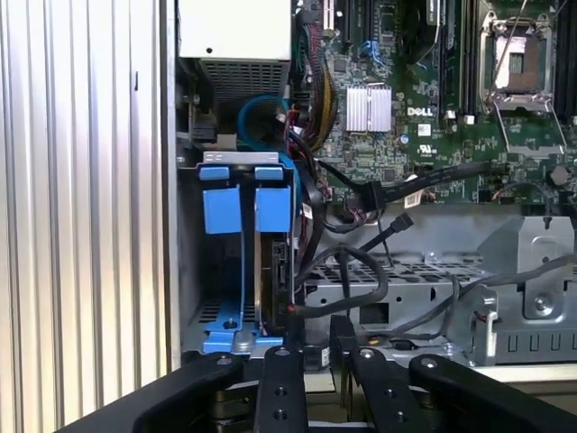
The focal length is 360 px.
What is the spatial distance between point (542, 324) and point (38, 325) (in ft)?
1.53

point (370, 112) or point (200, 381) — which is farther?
point (370, 112)

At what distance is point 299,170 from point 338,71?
0.456ft

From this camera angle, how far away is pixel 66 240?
1.155 ft

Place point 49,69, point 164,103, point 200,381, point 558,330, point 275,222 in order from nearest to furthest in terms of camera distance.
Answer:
1. point 200,381
2. point 164,103
3. point 275,222
4. point 558,330
5. point 49,69

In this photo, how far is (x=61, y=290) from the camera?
35.4 cm

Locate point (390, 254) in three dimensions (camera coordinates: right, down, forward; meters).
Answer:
(0.106, 0.036, 0.372)

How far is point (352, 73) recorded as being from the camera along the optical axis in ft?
1.13

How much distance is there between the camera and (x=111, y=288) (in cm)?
35.9

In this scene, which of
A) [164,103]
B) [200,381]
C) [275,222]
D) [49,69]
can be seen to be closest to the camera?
[200,381]

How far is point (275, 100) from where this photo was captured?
0.26 meters

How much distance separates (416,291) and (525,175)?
19.6 cm

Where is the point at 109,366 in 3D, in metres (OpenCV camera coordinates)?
(-0.184, 0.150, 0.363)

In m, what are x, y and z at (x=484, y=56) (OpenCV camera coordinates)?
(0.195, -0.164, 0.352)

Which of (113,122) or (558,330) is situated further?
(113,122)

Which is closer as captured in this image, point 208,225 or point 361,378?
point 361,378

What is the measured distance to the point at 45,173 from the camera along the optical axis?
13.64 inches

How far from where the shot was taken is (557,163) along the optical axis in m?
0.37

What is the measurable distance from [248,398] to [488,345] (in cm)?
18.7

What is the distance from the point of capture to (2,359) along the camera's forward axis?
0.35 meters

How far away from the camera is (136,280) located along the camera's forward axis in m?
0.36

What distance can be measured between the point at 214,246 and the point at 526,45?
1.218ft

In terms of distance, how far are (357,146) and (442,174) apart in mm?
91
